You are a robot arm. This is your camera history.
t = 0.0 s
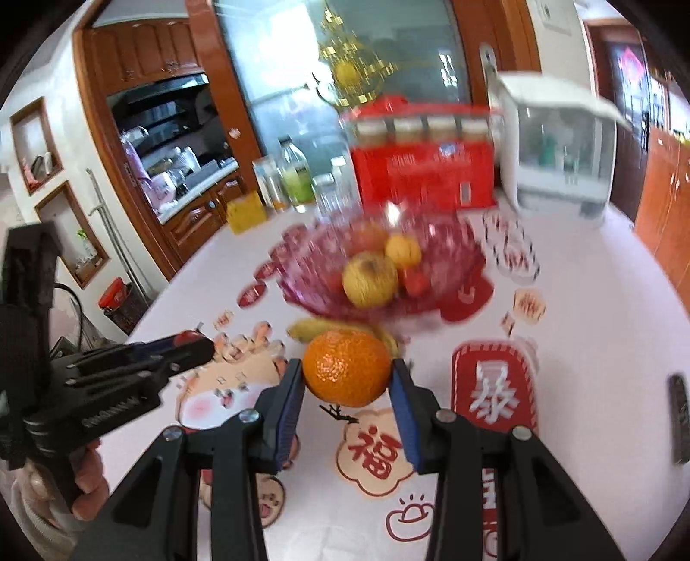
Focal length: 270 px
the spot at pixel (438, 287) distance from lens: 13 inches.
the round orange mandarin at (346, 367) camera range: 4 inches.
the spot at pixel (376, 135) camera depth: 16 inches.
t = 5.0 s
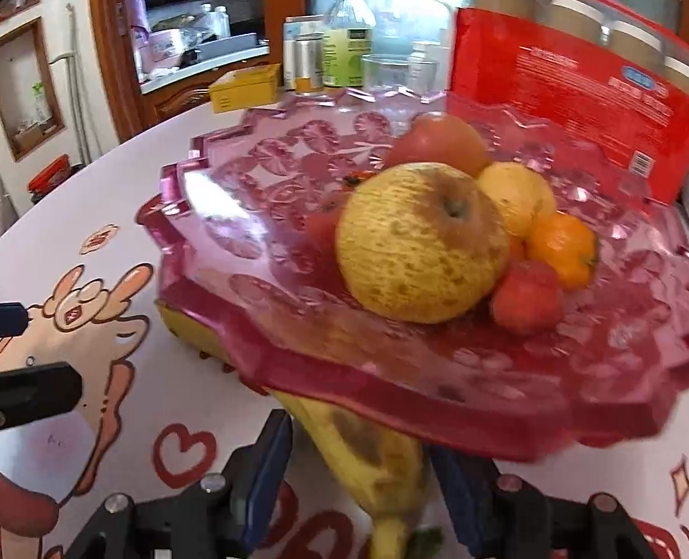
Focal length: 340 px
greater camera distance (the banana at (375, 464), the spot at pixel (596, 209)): The spot at pixel (596, 209).
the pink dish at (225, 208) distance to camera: 6 inches.
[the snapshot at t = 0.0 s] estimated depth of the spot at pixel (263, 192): 28 inches.
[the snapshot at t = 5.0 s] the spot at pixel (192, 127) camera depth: 17 inches.
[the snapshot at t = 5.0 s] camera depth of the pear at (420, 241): 4 inches.
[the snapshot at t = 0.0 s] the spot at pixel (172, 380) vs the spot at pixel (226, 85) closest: The spot at pixel (172, 380).
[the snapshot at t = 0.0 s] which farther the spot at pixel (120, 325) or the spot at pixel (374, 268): The spot at pixel (120, 325).
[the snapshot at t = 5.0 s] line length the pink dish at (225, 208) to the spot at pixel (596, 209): 9 inches.
